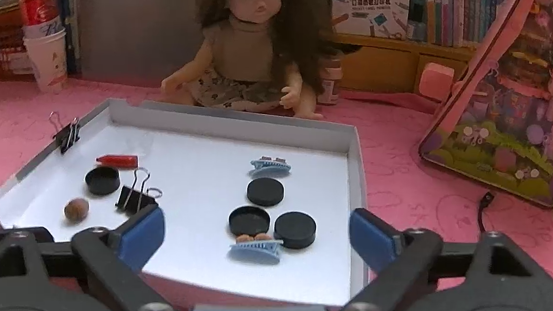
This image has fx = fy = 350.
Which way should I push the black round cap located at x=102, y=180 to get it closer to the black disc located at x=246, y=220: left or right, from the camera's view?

right

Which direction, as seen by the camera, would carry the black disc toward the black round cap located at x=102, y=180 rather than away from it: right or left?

left

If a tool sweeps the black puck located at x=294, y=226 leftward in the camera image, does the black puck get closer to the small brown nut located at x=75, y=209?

yes

